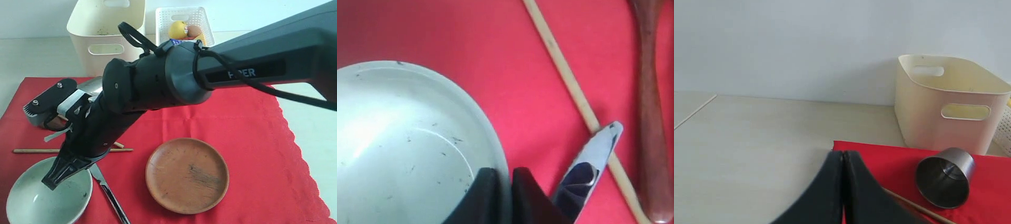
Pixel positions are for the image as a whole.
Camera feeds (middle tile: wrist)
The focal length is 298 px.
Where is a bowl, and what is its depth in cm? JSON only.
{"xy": [381, 154], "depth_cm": 13.9}
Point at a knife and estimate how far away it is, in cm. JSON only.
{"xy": [591, 160], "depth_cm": 16.1}
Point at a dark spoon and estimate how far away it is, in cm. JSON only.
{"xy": [648, 95], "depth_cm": 16.7}
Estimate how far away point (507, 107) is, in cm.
18.0
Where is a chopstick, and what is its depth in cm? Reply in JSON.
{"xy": [564, 69], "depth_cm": 17.8}
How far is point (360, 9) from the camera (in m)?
0.21
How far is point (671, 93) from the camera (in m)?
0.17
